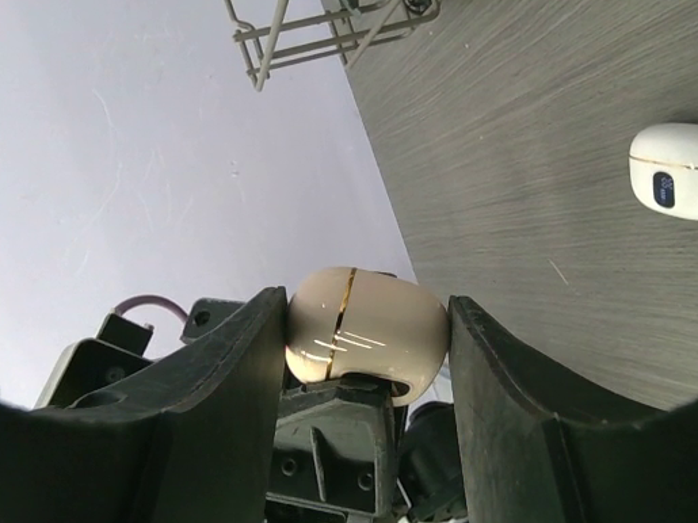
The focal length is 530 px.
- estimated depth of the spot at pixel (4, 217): 64.5cm.
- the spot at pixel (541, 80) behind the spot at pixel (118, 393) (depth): 25.3cm.
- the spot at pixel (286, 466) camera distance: 20.5cm.
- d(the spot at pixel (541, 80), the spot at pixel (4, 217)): 62.0cm.
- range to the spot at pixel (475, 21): 37.5cm.
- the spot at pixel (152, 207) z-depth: 68.5cm.
